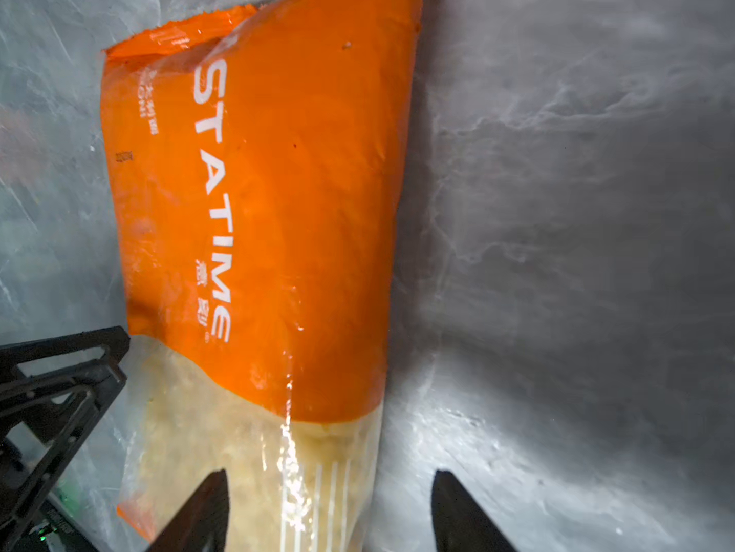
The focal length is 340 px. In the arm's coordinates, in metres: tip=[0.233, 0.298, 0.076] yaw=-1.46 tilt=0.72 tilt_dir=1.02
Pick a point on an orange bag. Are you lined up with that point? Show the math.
Orange bag: pixel (255, 108)
Where the gripper would land if lowered straight down: (380, 434)
Error right in the picture ~ -0.031 m
Error up in the picture ~ 0.106 m
Picture right, in the arm's axes = (cos(yaw), sin(yaw)) = (cos(-1.46), sin(-1.46)) = (0.111, -0.994)
Picture up, in the arm's axes = (-sin(yaw), cos(yaw)) = (0.994, 0.111)
Move = error right * picture right + error up * picture up = -0.031 * (0.111, -0.994) + 0.106 * (0.994, 0.111) = (0.102, 0.043) m
New position = tip + move = (0.233, 0.298) + (0.102, 0.043) = (0.335, 0.341) m
Distance to move = sqrt(0.102**2 + 0.043**2) = 0.111 m
Lined up (within 0.02 m)? 0.111 >= 0.02, so no
